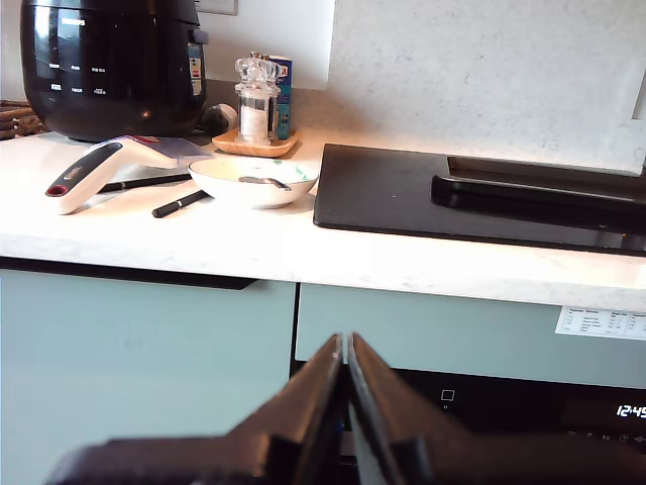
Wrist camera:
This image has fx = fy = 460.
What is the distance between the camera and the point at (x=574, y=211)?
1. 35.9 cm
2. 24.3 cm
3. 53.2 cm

3.

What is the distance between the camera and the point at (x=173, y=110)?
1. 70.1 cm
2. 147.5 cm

1.

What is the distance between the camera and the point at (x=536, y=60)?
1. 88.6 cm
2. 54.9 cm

1.

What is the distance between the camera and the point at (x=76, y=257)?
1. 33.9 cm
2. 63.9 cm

1.

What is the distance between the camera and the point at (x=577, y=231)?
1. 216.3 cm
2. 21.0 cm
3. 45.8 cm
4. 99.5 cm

3.

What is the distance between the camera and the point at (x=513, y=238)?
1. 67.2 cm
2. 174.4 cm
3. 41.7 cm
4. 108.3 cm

3.

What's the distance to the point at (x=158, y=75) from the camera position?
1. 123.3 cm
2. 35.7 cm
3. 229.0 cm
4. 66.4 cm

4.

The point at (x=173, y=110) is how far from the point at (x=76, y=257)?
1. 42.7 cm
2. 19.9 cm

1.

